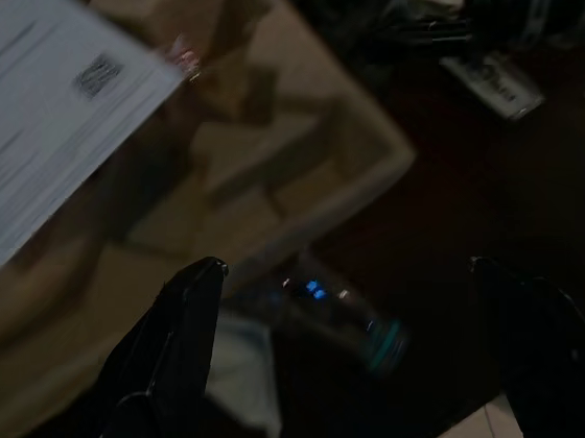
Of the surface at (142, 262) and the surface at (496, 118), the one farther from the camera is the surface at (496, 118).
The scene depth at the surface at (67, 292) is 16 cm.
The distance from the camera to the surface at (51, 354) is 15 cm.
Between the surface at (473, 48) and the surface at (430, 432), the one lying at greater depth is the surface at (473, 48).
In this image, the depth of the surface at (18, 277) is roughly 16 cm.
The vector from the surface at (142, 262) to the surface at (430, 432) has a length of 17 cm.
Going straight from the surface at (18, 277) to the surface at (51, 354) covers 3 cm.
The direct distance between the surface at (496, 118) and the surface at (473, 48) works out to 10 cm.
